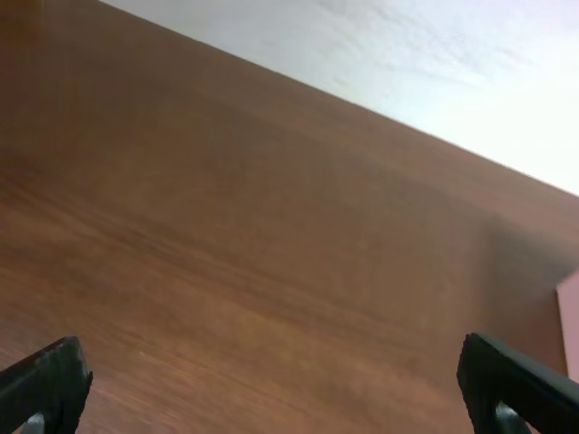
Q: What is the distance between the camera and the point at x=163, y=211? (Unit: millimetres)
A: 342
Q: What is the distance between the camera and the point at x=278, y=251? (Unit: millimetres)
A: 349
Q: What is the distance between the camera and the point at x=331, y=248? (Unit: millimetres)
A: 370
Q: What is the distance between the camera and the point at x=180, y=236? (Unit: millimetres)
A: 327
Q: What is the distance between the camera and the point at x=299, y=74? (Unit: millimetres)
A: 616
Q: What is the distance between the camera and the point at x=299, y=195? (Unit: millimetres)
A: 413
